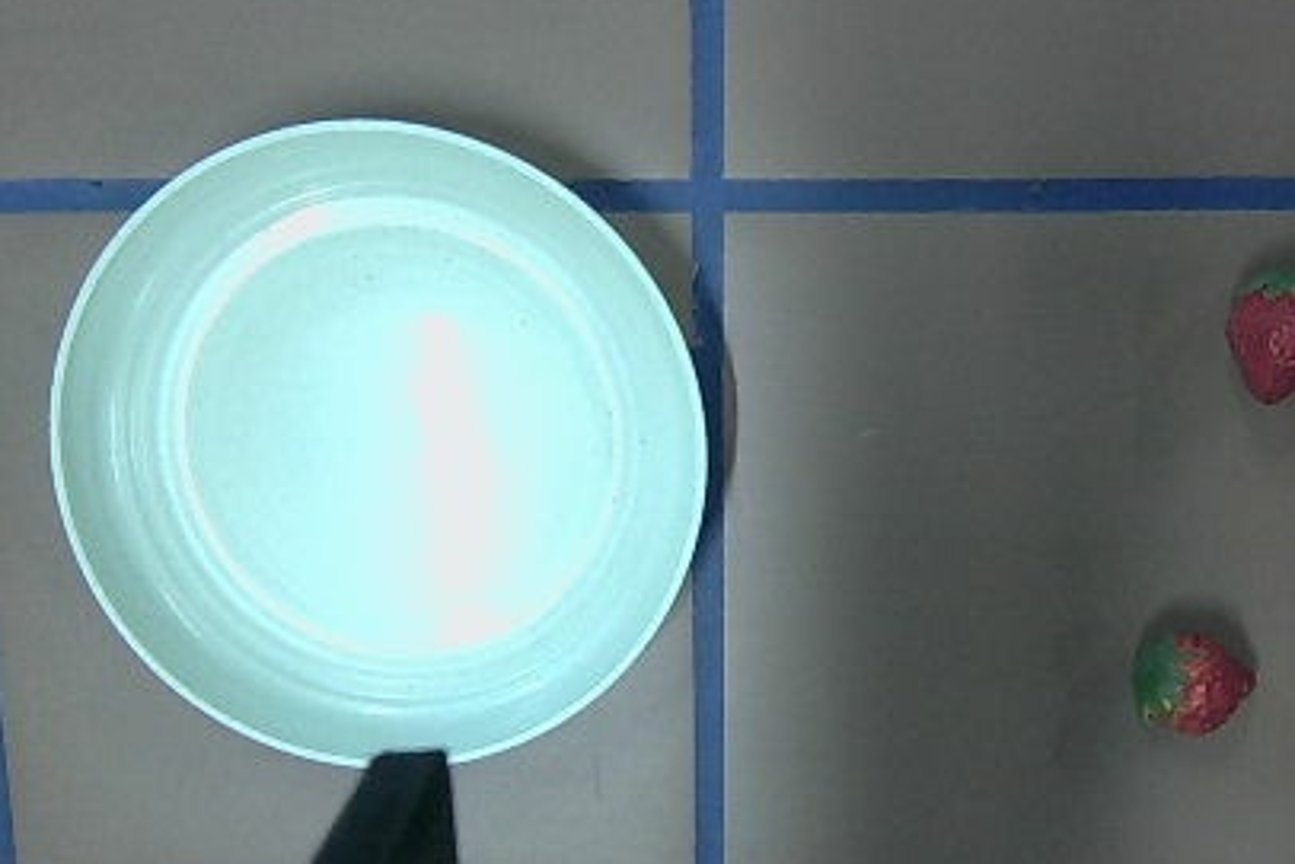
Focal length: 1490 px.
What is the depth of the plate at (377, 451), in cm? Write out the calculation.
Actual size ≈ 19.7 cm
Opposite edges: (52, 443), (703, 443)
Apparent size = 703 − 52 = 651 px
Depth = focal length × actual size ÷ apparent size = 1490 × 19.7 ÷ 651 = 45.1 cm
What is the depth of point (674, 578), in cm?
45.5
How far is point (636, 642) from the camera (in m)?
0.458
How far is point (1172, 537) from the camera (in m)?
0.471
